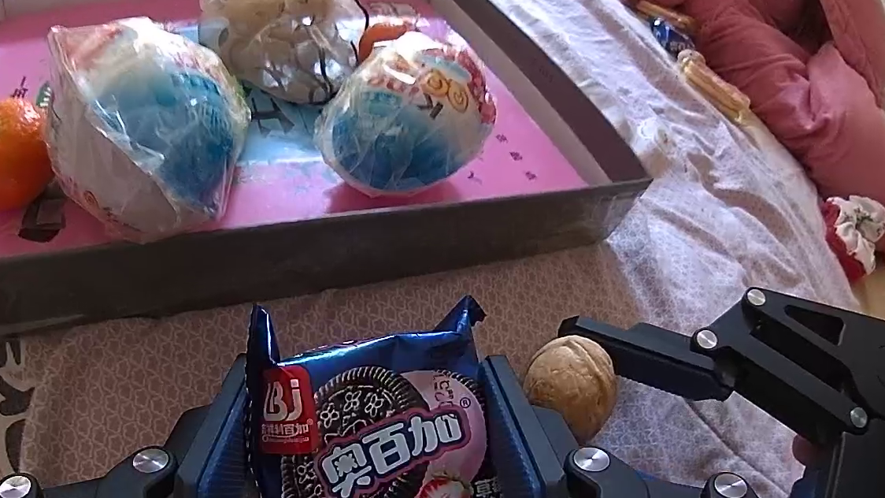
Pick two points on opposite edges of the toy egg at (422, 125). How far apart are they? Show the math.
Real span: about 4.8 cm
Edges: (355, 72), (468, 162)
Apparent span = sqrt((468 - 355)^2 + (162 - 72)^2) = 144 px
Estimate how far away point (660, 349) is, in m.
0.127
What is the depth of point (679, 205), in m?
0.252
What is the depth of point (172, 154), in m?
0.091
